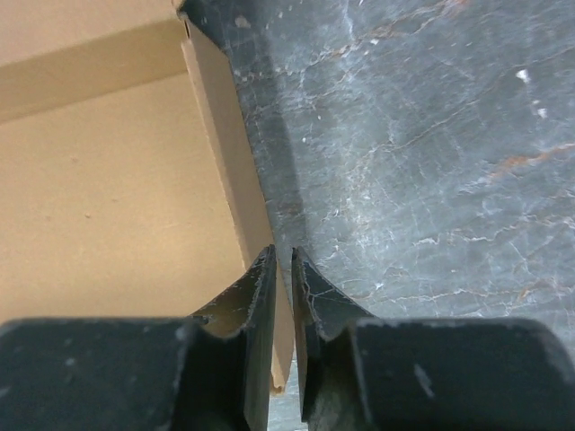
[request] Project the fingertip-to-cardboard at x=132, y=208 vector onto the approach axis: how long is it, in inches? Roughly is fine. Tell me briefly.
[reply] 3 in in the pointing direction.
[request] right of the claw: the cardboard? True or false?
[reply] False.
